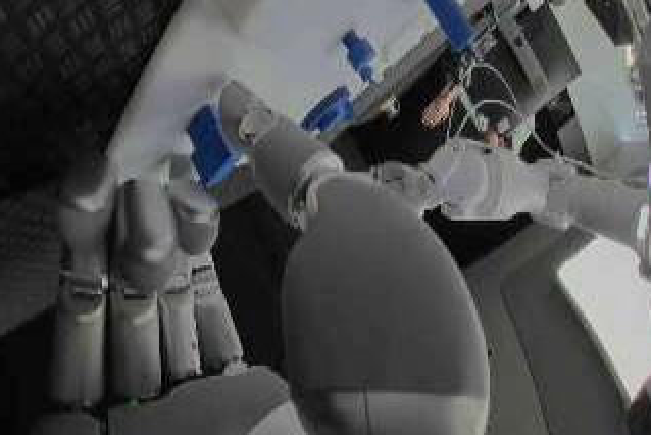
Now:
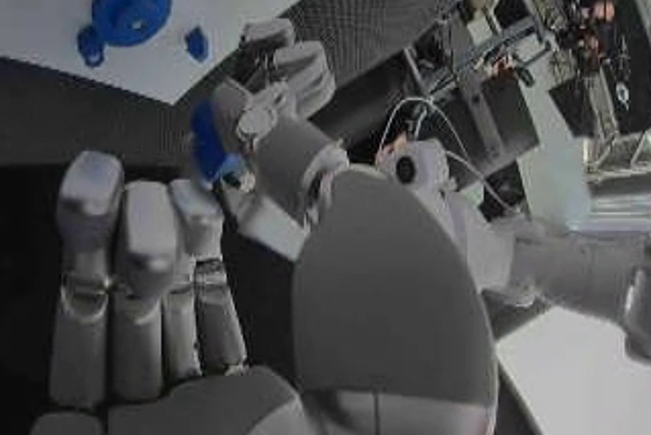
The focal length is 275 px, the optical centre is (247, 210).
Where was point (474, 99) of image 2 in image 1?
[516, 40]
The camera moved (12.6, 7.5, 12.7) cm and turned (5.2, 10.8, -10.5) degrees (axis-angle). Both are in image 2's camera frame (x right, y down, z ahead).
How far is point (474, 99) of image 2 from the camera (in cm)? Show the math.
Match in image 1: (516, 40)
Lens distortion: too large to triangulate
Depth ~ 86.7 cm
